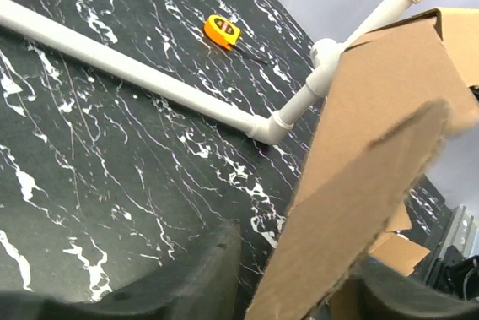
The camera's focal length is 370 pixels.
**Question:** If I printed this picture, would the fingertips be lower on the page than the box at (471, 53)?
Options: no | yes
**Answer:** yes

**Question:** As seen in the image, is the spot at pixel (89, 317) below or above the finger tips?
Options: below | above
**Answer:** below

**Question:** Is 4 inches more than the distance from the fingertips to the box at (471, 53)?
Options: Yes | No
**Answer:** No

